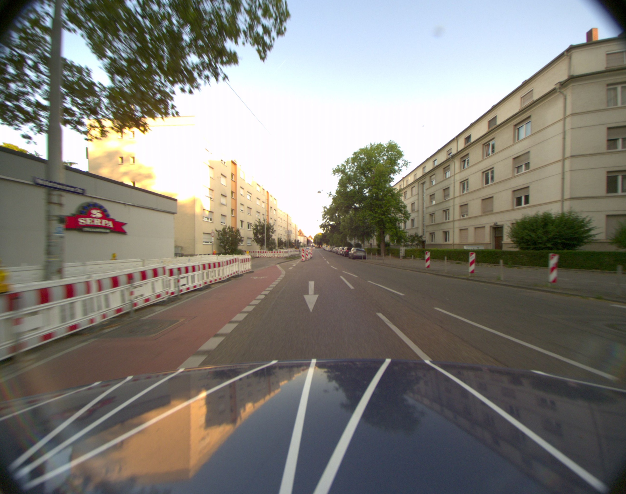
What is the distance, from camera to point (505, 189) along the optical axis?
21.2m

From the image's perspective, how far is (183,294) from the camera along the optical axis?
749 centimetres

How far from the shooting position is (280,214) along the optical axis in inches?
2957

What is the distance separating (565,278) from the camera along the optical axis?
1033 centimetres

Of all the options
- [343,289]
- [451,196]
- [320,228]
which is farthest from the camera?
[320,228]

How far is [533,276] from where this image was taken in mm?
11181

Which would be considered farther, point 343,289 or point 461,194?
point 461,194

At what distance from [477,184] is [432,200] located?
9.86 meters

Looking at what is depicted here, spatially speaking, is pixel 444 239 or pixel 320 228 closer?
pixel 444 239

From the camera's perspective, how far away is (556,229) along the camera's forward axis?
529 inches

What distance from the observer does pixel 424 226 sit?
124 feet

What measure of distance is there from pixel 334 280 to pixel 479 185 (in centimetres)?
2365

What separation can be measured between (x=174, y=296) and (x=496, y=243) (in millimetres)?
28159

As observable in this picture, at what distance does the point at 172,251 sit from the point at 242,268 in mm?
4328

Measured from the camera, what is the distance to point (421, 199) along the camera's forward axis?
38643 millimetres

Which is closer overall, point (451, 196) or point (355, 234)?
point (451, 196)

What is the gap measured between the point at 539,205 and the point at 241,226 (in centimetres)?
3529

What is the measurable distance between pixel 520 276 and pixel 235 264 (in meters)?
15.1

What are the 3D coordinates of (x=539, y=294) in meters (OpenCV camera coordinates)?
(7.62, 1.53, 7.43)

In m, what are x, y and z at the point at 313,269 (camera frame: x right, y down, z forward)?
(-0.08, 1.55, 17.19)

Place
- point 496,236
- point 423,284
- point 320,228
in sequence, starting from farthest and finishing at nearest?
point 320,228, point 496,236, point 423,284

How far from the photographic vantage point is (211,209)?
26944 millimetres

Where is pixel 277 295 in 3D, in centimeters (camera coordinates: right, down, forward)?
(-132, 165, 784)
